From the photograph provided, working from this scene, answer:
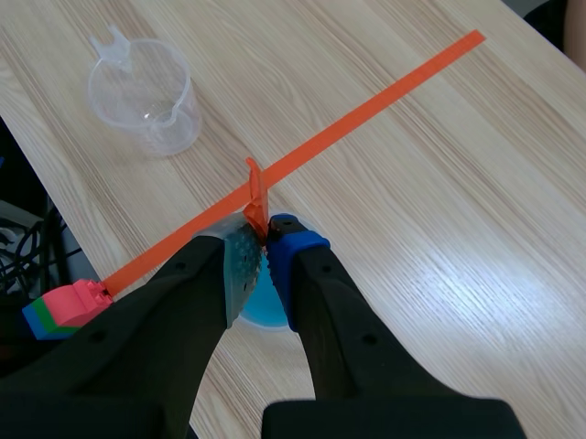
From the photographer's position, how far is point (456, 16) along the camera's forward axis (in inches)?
18.24

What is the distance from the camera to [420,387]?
0.184 feet

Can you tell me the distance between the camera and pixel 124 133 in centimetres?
40.2

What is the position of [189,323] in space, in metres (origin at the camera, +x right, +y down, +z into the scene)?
(-0.026, 0.026, 0.086)

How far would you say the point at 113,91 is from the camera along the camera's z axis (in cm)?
35.7

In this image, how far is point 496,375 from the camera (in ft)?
1.125

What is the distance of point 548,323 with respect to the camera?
35.8cm

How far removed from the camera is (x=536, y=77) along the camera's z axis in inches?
17.34

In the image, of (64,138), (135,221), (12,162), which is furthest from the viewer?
(12,162)

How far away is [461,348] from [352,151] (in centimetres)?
23.4

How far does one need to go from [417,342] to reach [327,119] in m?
0.259

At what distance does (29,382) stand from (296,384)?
0.313 metres

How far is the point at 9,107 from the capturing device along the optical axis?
40.9 centimetres

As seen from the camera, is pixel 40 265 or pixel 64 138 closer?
pixel 64 138

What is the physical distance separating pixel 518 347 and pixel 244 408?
0.274 m

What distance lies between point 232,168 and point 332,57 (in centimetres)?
19.0

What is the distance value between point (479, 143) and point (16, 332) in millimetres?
492

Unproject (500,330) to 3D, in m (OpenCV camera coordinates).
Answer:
(0.202, 0.114, 0.355)

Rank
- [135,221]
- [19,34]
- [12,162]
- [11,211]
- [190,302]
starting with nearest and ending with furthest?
[190,302] < [135,221] < [19,34] < [11,211] < [12,162]

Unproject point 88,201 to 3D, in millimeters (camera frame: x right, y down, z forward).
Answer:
(-225, -17, 379)

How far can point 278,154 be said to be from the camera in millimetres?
401

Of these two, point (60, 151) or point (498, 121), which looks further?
point (498, 121)
